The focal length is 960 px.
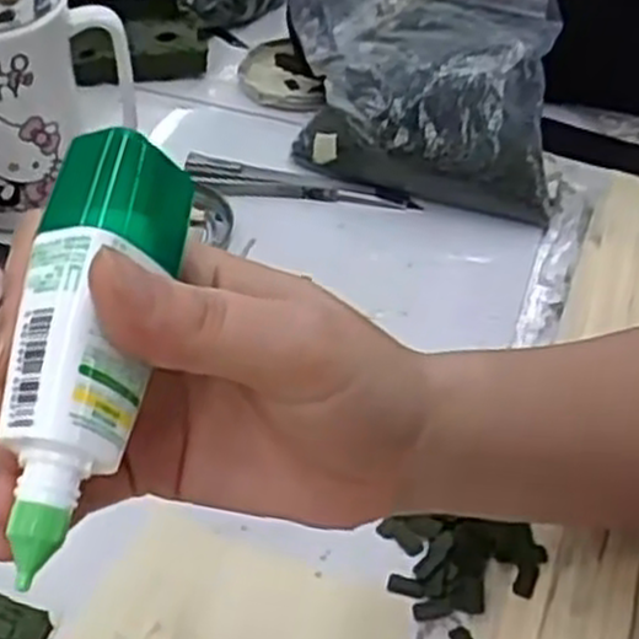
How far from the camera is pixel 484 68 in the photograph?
524 millimetres

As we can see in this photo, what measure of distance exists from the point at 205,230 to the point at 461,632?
0.862 ft

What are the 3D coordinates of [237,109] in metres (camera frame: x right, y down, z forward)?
(-0.052, -0.134, 0.611)

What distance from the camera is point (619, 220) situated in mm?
524

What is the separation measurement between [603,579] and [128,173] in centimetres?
25.2

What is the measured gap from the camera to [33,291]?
0.203 m

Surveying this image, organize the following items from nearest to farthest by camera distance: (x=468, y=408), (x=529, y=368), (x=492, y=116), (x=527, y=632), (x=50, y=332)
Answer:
(x=50, y=332) → (x=468, y=408) → (x=529, y=368) → (x=527, y=632) → (x=492, y=116)

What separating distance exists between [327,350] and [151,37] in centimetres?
46.2

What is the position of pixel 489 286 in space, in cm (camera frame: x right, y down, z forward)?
(10.1, -1.9, 57.4)

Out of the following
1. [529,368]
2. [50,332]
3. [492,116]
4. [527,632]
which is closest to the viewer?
[50,332]

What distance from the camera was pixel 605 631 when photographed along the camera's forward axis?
35.4 cm

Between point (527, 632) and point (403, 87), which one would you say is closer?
point (527, 632)

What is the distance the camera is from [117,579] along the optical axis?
35.8 centimetres

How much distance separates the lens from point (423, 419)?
0.830 feet

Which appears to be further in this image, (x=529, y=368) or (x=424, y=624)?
(x=424, y=624)

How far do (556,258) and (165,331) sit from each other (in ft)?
1.154

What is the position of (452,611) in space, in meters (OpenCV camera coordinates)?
(0.050, 0.109, 0.359)

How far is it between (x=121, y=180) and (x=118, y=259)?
0.105 ft

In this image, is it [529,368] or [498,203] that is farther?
[498,203]

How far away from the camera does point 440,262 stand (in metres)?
0.565

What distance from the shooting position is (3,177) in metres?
0.478

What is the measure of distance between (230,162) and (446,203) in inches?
4.87

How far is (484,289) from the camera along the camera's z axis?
1.886 ft
